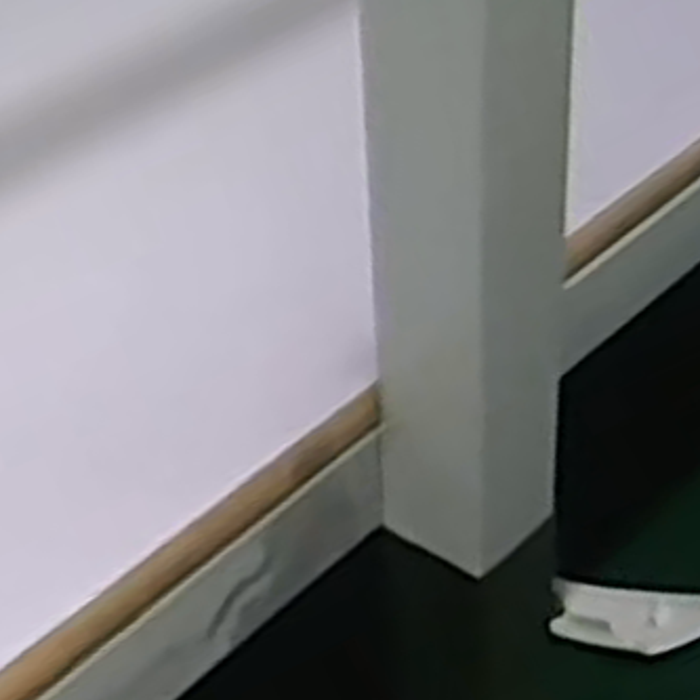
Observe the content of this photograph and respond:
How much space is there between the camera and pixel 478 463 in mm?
437

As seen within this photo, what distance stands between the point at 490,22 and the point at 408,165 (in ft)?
0.175

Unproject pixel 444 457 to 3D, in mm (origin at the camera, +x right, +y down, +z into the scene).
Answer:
(28, 33, 447)

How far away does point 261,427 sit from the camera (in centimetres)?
47.4

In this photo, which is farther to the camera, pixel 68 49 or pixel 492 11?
pixel 68 49

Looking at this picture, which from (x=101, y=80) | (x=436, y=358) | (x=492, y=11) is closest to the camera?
(x=492, y=11)

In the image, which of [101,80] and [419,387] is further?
[101,80]

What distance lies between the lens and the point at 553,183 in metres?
0.403

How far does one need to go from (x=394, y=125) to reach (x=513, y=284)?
0.188 ft

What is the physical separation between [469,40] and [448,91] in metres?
0.018

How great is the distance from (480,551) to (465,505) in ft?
0.064

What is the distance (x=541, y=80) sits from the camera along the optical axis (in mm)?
380

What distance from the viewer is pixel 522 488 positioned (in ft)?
1.492

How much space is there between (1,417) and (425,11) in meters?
0.225

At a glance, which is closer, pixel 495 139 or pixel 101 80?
pixel 495 139

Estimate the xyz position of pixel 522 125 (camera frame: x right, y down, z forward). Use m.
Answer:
(0.045, -0.059, 0.382)

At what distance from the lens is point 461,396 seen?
0.427 metres

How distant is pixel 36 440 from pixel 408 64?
0.199m

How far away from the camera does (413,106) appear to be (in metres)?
0.381

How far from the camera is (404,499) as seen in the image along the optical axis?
1.557 feet

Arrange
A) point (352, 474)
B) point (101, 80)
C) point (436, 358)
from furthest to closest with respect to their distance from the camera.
point (101, 80)
point (352, 474)
point (436, 358)

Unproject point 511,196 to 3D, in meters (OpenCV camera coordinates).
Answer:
(0.043, -0.041, 0.392)

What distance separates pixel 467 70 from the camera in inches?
14.25
